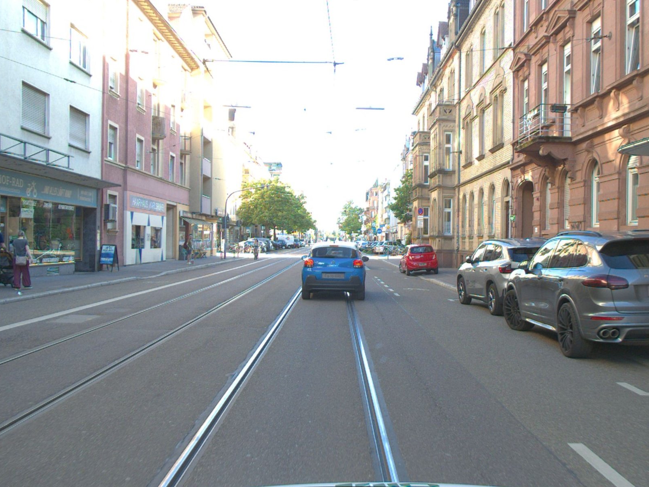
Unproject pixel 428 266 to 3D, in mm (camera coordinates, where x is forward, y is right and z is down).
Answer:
(32424, 5175, 1114)

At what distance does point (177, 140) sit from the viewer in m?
44.7

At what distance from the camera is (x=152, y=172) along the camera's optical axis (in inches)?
1599

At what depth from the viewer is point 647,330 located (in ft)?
26.8

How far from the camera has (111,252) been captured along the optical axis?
100.0 feet

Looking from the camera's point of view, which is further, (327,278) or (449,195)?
(449,195)

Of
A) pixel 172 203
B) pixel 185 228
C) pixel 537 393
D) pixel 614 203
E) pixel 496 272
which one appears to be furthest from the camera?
pixel 185 228

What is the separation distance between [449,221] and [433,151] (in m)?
4.89

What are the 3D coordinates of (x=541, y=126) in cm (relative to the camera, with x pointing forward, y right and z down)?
(1898, 637, -327)

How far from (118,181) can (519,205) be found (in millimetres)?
19638

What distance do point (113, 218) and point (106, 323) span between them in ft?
65.1

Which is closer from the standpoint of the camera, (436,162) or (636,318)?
(636,318)

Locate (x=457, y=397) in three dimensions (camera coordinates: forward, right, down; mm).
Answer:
(6491, 1330, 1463)

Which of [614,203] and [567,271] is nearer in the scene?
[567,271]

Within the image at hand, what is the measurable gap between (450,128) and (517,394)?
3326cm

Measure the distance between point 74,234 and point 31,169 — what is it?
5501 mm

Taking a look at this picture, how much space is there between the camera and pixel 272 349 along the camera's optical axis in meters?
9.46

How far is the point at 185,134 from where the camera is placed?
1895 inches

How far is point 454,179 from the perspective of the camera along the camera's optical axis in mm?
38450

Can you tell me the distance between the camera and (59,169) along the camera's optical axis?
23726mm

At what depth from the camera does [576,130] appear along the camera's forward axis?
19.0 metres

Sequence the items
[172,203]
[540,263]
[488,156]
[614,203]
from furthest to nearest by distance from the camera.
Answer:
1. [172,203]
2. [488,156]
3. [614,203]
4. [540,263]

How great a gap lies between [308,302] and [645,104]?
906 centimetres
